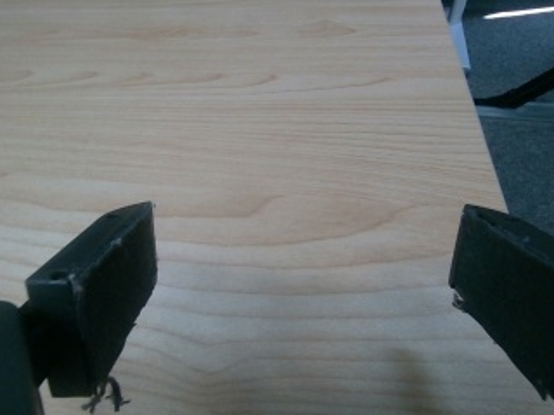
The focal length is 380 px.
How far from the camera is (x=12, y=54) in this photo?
27.0 centimetres

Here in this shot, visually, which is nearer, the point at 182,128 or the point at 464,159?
the point at 464,159

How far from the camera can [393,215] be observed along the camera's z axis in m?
0.152

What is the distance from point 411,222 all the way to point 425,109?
0.079m

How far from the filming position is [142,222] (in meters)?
0.084

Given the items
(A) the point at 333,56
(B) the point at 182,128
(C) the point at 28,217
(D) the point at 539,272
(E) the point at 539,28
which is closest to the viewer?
(D) the point at 539,272

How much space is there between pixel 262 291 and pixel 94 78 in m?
0.192

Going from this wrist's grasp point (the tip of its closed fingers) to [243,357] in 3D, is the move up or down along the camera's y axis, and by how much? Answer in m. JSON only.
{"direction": "down", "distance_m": 0.041}

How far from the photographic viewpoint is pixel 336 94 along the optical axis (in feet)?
0.693

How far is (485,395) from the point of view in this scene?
10.8 centimetres

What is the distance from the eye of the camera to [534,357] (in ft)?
0.234

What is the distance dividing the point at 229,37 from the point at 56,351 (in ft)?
0.821

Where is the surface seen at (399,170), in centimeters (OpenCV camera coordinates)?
(5.4, -1.7, 16.9)

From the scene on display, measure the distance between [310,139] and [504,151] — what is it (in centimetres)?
105.0

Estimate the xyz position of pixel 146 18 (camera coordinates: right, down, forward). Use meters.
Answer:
(-0.105, -0.153, 0.299)

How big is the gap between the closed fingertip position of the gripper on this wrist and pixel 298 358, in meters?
0.041

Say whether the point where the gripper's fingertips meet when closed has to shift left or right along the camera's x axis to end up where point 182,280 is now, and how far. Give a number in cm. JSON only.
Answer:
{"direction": "left", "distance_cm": 4.0}

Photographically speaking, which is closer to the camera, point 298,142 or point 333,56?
point 298,142

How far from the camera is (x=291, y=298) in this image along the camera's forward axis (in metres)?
0.130

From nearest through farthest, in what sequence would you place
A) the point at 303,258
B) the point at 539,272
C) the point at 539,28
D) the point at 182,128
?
the point at 539,272 → the point at 303,258 → the point at 182,128 → the point at 539,28

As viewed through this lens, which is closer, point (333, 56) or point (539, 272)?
point (539, 272)

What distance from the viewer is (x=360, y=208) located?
155mm

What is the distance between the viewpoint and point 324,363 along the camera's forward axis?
115mm

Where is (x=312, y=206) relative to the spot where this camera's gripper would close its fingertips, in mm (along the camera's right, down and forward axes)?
(9, -7, 45)

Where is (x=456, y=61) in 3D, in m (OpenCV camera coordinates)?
(0.108, -0.089, 0.230)

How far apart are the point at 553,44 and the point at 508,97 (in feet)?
1.127

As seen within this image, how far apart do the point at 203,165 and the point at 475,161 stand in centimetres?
12.4
